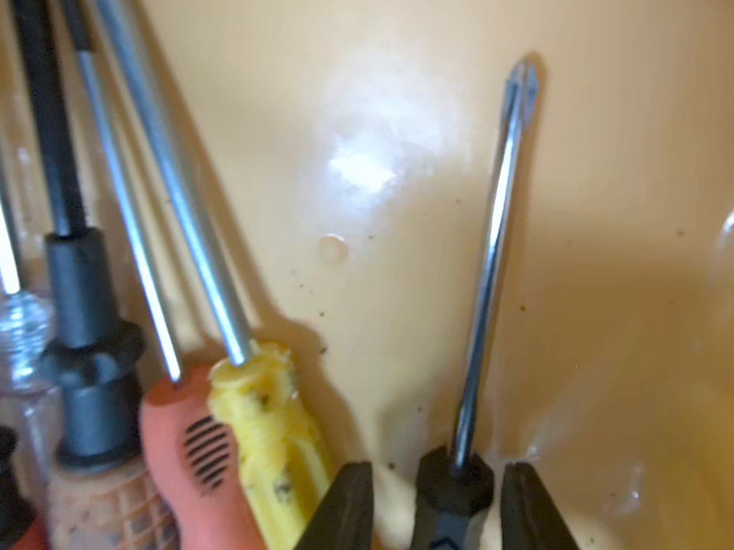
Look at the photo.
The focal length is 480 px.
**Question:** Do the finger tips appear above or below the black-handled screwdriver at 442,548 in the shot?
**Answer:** above

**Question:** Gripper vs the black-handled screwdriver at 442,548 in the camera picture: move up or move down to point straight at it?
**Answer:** down

